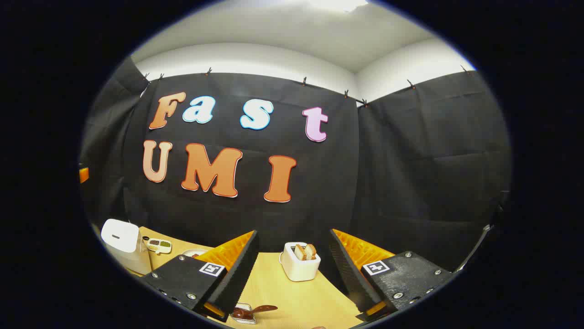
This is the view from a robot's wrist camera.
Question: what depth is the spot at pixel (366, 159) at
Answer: About 103.1 cm

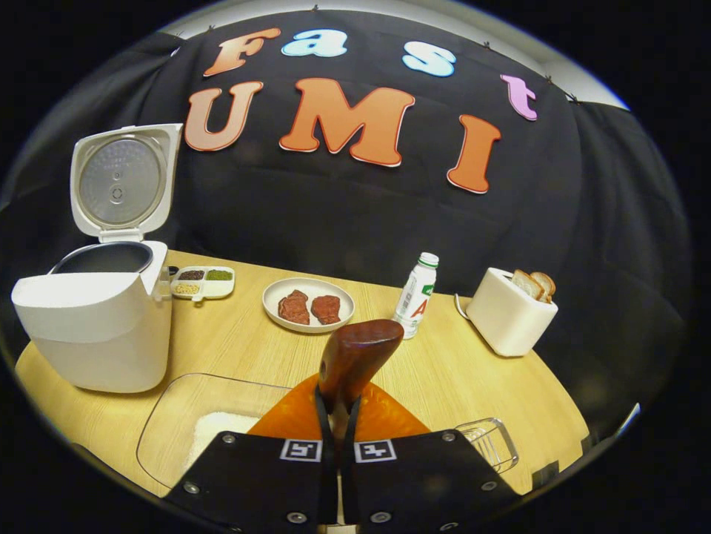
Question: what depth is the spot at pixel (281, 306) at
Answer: About 48.0 cm

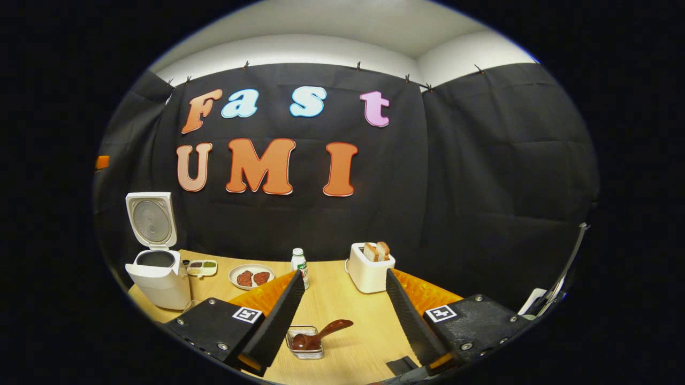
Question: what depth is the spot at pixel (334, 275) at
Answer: About 65.6 cm

